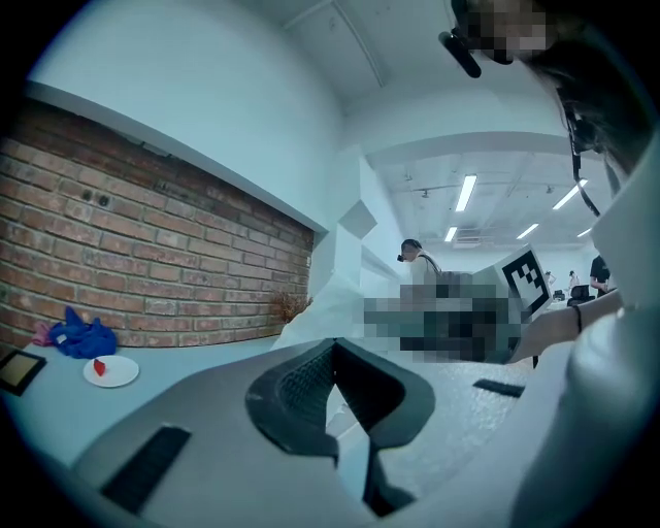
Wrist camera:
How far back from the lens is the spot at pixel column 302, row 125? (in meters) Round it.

0.78 m from the camera.

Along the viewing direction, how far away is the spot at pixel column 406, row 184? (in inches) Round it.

It's roughly 101 in from the lens.

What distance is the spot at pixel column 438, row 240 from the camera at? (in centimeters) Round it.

About 457 cm from the camera.

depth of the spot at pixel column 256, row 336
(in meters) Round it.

That's 0.68 m.

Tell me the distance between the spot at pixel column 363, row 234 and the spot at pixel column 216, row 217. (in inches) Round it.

Somewhere around 41 in.

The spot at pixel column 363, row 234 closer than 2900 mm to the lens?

yes

